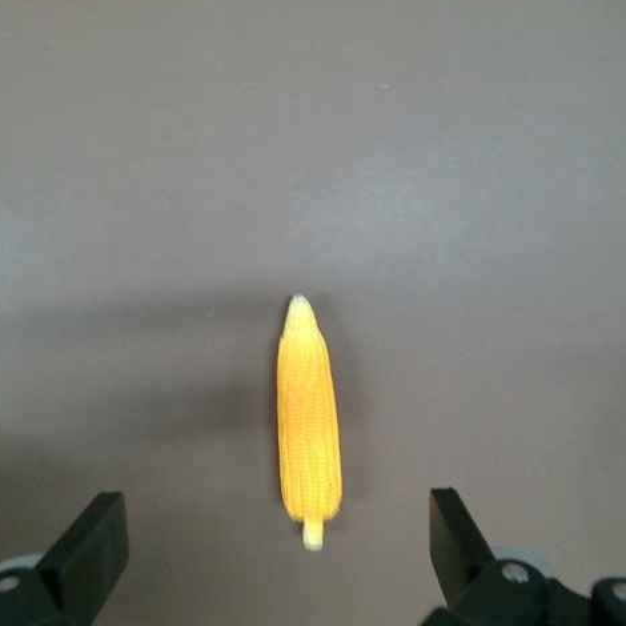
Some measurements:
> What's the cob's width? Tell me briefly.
Around 47 mm, I'd say.
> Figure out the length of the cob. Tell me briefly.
I'd guess 208 mm.
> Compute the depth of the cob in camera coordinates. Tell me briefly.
The camera is 391 mm from the cob.
